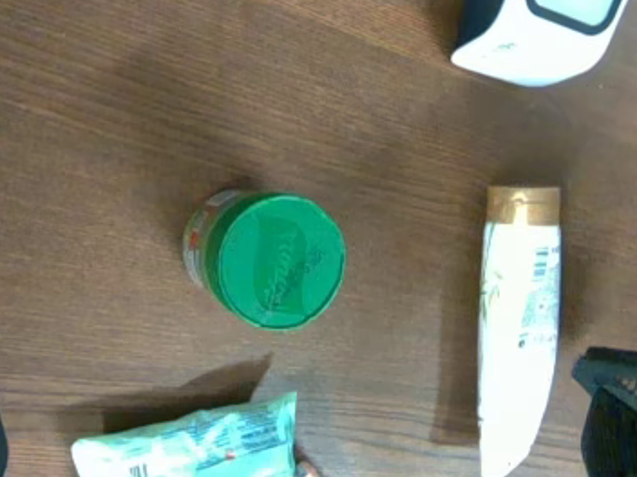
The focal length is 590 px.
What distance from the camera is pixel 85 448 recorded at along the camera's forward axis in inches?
12.50

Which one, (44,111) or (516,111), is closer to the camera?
(44,111)

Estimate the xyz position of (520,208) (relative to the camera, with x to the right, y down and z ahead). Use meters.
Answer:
(0.138, -0.021, 0.408)

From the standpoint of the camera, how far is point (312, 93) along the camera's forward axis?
1.204ft

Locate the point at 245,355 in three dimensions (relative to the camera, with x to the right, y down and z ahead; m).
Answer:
(-0.046, 0.072, 0.367)

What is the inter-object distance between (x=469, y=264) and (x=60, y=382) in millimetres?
282

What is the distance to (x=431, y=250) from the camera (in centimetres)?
41.7

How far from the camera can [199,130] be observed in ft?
1.12

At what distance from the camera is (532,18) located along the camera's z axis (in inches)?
13.84

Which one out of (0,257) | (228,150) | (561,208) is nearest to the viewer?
(0,257)

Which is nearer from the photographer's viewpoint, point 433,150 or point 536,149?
point 433,150

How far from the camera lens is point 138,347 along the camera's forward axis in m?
0.34

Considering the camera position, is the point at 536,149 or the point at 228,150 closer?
the point at 228,150

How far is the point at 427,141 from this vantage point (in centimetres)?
40.7

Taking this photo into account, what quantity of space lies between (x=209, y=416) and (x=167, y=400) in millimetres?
27

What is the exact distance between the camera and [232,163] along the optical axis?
1.150ft

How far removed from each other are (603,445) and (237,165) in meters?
0.28

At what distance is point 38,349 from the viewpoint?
317 mm

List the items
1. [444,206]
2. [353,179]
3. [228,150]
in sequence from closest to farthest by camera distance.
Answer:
1. [228,150]
2. [353,179]
3. [444,206]

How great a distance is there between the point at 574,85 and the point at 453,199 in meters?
0.14

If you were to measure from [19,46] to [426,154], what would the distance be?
25.9 centimetres

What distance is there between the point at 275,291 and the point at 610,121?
343 millimetres

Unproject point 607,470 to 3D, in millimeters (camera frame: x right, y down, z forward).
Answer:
(44, 35, 92)
